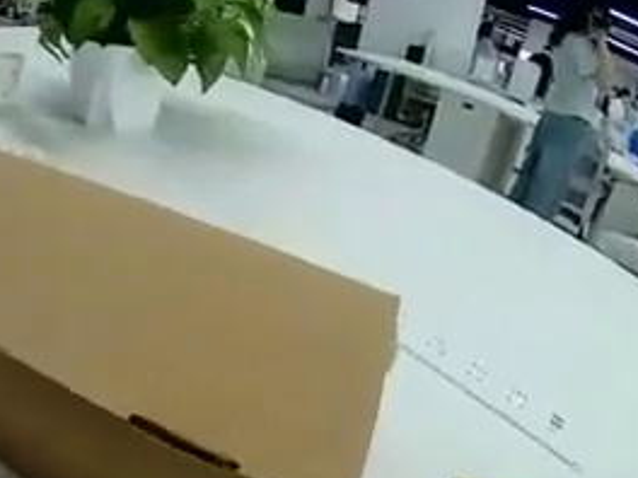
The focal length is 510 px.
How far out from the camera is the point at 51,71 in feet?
3.055

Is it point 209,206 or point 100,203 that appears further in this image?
point 209,206

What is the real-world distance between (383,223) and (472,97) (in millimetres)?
2617

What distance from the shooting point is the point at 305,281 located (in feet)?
0.889

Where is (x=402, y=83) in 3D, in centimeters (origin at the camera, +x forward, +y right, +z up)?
(416.5, 75.7, 129.2)

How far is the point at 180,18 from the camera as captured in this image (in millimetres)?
599

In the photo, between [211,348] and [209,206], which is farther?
[209,206]

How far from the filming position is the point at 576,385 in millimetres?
439

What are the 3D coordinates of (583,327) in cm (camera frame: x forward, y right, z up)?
(55.6, 32.9, -10.1)

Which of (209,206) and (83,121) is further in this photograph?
(83,121)

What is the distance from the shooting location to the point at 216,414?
0.171m

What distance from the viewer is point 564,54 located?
2.127 m

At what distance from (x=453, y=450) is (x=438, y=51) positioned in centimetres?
538.1

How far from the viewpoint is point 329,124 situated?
3.425 ft

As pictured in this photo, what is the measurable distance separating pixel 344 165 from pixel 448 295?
35.2 cm

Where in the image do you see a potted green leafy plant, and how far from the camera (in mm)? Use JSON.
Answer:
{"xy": [136, 18], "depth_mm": 555}

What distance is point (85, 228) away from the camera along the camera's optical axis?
0.252 m

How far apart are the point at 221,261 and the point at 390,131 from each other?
391.2 cm
